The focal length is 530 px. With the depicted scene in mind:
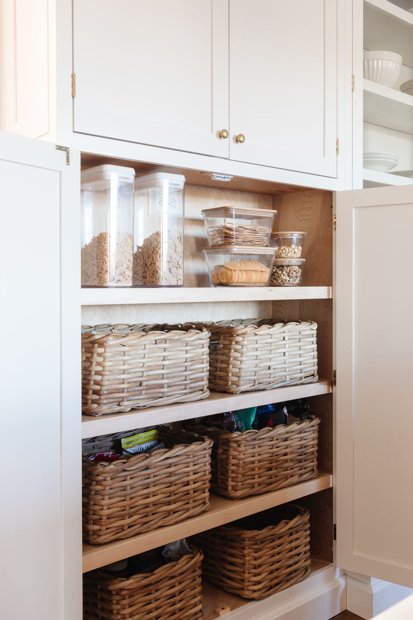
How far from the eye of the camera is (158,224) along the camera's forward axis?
1.42 metres

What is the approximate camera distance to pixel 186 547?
1637mm

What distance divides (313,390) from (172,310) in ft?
1.80

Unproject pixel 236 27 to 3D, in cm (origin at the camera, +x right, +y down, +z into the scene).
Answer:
(8, -77, 145)

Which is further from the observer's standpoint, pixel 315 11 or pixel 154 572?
pixel 315 11

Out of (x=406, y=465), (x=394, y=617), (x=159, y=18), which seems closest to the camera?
(x=394, y=617)

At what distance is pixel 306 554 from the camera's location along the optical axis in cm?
180

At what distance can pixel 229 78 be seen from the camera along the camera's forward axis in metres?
1.45

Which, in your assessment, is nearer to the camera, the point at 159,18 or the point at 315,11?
the point at 159,18

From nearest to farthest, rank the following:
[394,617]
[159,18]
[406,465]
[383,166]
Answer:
[394,617], [159,18], [406,465], [383,166]

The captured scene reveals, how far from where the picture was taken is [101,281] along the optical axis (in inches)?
50.8

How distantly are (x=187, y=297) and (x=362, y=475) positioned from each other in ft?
2.80

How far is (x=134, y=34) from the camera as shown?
126 centimetres

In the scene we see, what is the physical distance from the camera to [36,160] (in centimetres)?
106

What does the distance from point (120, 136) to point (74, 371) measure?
0.55 m

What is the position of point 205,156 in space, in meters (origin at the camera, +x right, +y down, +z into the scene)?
(0.00, -0.41, 1.43)

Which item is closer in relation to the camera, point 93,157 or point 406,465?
point 93,157

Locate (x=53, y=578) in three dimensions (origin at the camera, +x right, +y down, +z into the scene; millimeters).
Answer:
(-313, 551, 1098)

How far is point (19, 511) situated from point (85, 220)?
0.67 m

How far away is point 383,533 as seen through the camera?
1.67 meters

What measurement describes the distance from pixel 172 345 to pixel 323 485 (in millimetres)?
815

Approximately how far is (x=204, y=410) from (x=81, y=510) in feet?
1.45

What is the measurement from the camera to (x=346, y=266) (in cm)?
176
